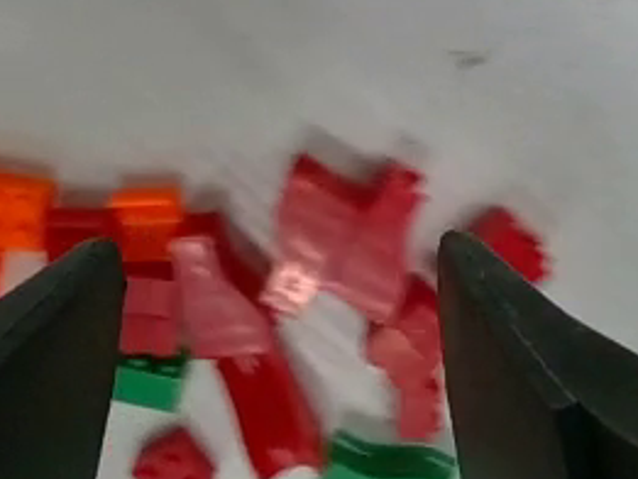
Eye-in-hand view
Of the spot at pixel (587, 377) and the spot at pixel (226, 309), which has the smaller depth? spot at pixel (587, 377)
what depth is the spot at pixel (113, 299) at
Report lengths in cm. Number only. 15.0
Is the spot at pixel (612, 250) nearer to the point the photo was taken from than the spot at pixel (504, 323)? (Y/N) N
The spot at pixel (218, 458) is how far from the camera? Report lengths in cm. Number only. 26.2
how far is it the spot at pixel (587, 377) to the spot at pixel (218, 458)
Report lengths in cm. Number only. 18.4
